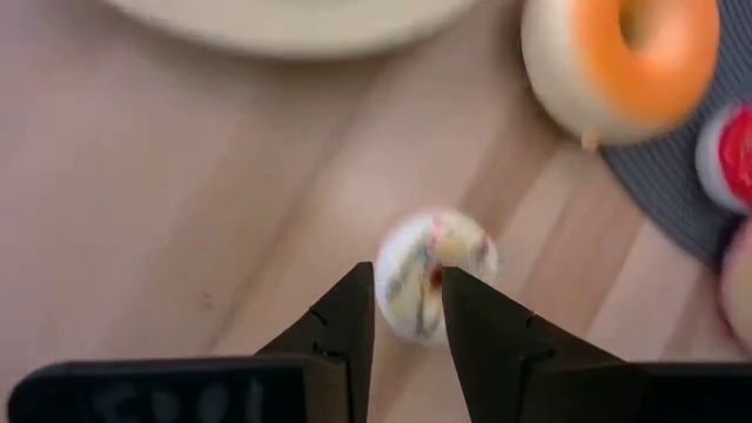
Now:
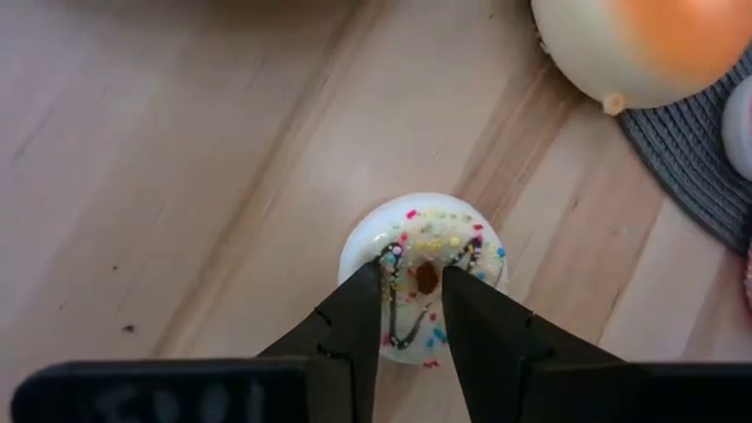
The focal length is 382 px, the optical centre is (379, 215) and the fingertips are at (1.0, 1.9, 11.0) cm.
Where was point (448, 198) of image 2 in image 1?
[453, 214]
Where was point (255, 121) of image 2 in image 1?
[302, 150]
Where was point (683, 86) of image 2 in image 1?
[647, 127]
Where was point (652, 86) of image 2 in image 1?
[621, 129]
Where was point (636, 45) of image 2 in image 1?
[605, 97]
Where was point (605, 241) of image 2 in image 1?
[590, 253]
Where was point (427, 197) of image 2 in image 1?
[436, 213]
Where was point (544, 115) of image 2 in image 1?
[534, 148]
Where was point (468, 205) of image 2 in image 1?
[471, 220]
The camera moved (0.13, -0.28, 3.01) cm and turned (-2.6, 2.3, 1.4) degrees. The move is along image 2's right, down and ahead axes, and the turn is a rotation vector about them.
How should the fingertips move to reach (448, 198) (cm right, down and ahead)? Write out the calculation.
In image 1: (453, 214)
Lens distortion: small
Corrected for the turn = (453, 214) rotated by (2.6, -2.3, -1.4) degrees = (437, 195)
Shift in x = 437 - 448 = -11 px
Pixels from centre = 437 - 379 = 58 px
Depth = (focal length * move right - pixels from centre * move ahead) / shift = (382 * 0.13 - 58 * 3.01) / (-11) = (49.66 - 174.58) / (-11) = -124.92 / (-11) = 11.4 cm
Right of the camera = (x - centre x) * depth / focal length = (448 - 379) * 11.4 / 382 = 2.1 cm
Down from the camera = (y - centre y) * depth / focal length = (198 - 215) * 11.4 / 382 = -0.5 cm
Offset = (right, down, depth) - fingertips = (2.1, -0.5, 11.4) - (1.0, 1.9, 11.0) = (1.1, -2.4, 0.4) cm
Between the fingers? no
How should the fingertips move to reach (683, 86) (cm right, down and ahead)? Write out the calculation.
In image 1: (647, 127)
Lens distortion: small
Corrected for the turn = (647, 127) rotated by (2.6, -2.3, -1.4) degrees = (625, 105)
Shift in x = 625 - 683 = -58 px
Pixels from centre = 625 - 379 = 246 px
Depth = (focal length * move right - pixels from centre * move ahead) / shift = (382 * 0.13 - 246 * 3.01) / (-58) = (49.66 - 740.46) / (-58) = -690.8 / (-58) = 11.9 cm
Right of the camera ~ 9.6 cm
Down from the camera ~ -4.1 cm
Offset = (right, down, depth) - fingertips = (9.6, -4.1, 11.9) - (1.0, 1.9, 11.0) = (8.6, -6.0, 0.9) cm
Between the fingers? no
